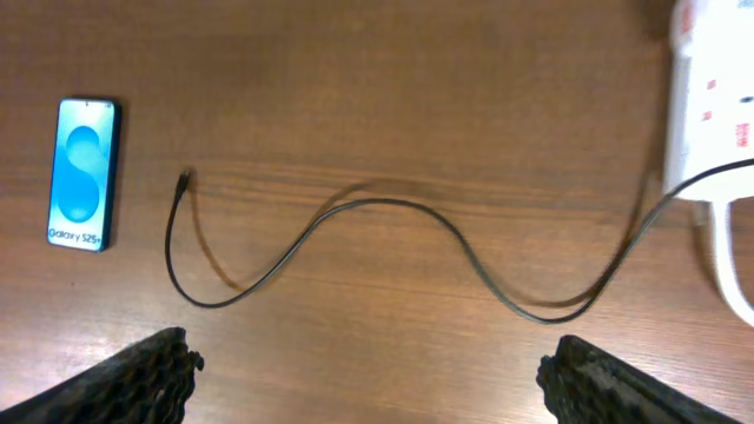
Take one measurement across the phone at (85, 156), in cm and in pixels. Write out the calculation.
Physical span ≈ 15.8 cm
Opposite edges: (76, 248), (91, 99)
Span in the image = √((91 − 76)² + (248 − 99)²) = 150 px
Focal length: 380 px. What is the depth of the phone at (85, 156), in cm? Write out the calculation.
Depth = focal length × physical span ÷ span in the image = 380 × 15.8 ÷ 150 = 40.0 cm
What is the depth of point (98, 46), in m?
0.41
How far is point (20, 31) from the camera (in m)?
0.43
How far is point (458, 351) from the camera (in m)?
0.33
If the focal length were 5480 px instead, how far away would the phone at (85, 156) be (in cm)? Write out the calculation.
Depth = focal length × physical span ÷ span in the image = 5480 × 15.8 ÷ 150 = 577.2 cm
